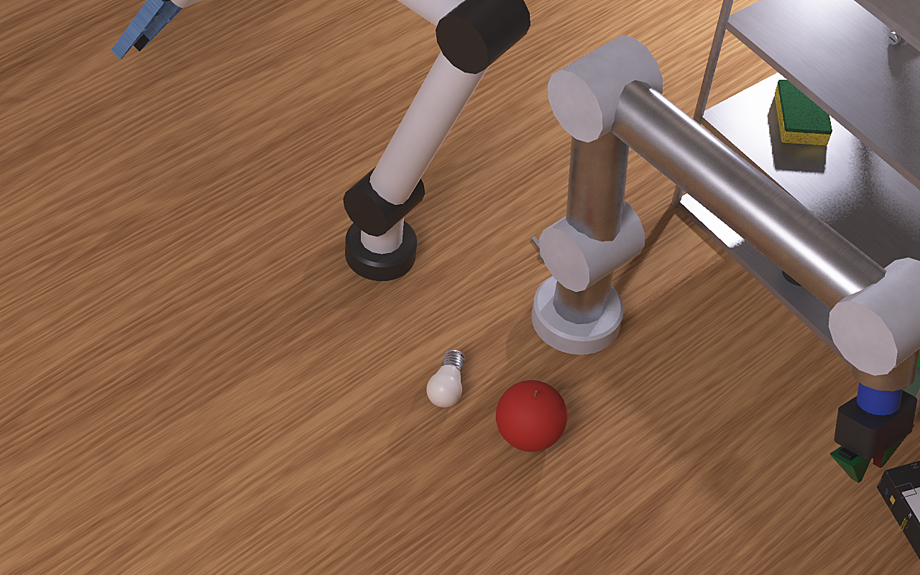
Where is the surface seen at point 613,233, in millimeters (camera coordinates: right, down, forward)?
(179, -63, 1979)

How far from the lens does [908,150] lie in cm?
190.9

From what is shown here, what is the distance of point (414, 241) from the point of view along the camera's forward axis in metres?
2.158

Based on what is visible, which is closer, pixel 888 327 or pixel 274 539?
pixel 888 327

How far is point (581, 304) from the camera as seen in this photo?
6.765 feet

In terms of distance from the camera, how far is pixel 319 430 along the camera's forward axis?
6.567 ft

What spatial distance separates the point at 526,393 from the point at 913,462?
1.527 feet

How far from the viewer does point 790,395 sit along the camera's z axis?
2090 millimetres

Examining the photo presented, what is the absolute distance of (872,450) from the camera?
1760 mm

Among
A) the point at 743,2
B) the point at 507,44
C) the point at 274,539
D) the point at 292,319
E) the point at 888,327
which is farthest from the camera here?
the point at 743,2

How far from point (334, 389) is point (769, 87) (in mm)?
689

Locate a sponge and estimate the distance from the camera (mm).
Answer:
[801,116], 2125 mm

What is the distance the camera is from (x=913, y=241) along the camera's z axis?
2.039 m

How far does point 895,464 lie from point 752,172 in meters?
0.479

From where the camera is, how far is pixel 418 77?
2.404 metres

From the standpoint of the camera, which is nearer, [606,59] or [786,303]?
[606,59]

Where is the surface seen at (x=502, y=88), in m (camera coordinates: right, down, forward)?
(0.061, -0.282, 2.402)

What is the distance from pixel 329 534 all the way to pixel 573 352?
0.396 m
